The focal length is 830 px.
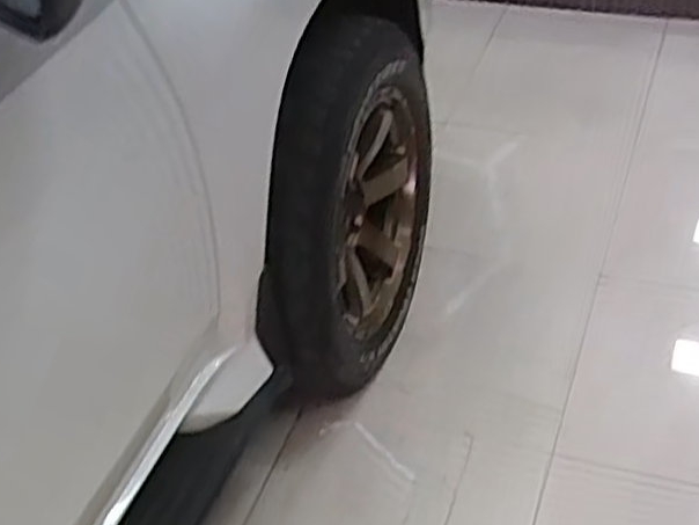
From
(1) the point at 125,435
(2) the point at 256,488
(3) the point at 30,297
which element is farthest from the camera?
(2) the point at 256,488

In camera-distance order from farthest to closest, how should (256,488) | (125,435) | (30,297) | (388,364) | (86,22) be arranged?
(388,364)
(256,488)
(125,435)
(30,297)
(86,22)

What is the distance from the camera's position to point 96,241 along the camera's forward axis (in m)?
1.264

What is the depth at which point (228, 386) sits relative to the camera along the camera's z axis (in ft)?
4.902

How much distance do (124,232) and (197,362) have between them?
274 millimetres

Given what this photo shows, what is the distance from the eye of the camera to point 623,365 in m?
2.038

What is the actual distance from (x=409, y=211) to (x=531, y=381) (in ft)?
1.700

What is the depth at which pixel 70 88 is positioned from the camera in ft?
3.712

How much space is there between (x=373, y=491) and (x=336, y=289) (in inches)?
17.79

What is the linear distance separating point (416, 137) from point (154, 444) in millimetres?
992

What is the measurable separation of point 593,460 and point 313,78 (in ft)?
3.311

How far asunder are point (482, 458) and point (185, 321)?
2.583 ft

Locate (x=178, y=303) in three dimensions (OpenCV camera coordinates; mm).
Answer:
(-278, 71, 1374)

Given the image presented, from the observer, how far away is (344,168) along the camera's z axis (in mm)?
1725

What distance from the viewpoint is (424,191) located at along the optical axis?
7.123ft

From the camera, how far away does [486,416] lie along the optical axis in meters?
1.889

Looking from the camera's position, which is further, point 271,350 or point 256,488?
point 256,488

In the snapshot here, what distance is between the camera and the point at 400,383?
199.6cm

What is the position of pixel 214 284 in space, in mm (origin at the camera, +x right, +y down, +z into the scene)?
(-222, 41, 1397)

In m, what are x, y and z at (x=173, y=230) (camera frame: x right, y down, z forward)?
(-0.271, -0.044, 1.321)

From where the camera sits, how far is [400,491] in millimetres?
1765

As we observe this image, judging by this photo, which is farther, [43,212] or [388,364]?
[388,364]
